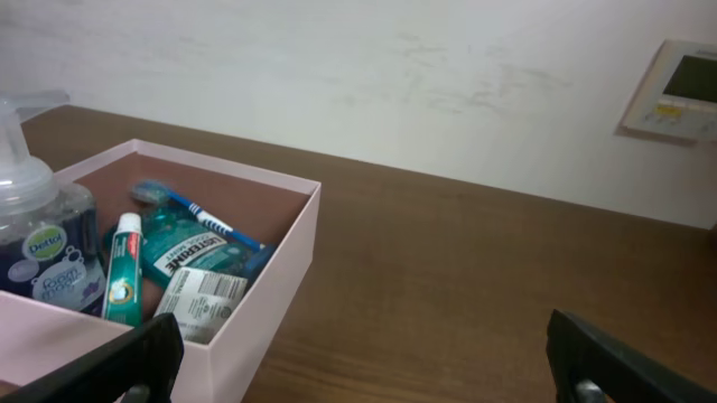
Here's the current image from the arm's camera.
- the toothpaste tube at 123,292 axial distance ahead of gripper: 0.14 m
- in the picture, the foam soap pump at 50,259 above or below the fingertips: above
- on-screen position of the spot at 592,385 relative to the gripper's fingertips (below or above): below
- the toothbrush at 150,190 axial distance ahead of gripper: 0.25 m
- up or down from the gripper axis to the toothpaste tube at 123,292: down
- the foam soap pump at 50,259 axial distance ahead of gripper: 0.12 m
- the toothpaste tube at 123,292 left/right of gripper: left
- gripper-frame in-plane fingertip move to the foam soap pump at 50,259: 0.20 m left, then 0.06 m down
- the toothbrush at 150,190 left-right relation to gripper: left
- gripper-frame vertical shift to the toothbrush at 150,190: 0.07 m down
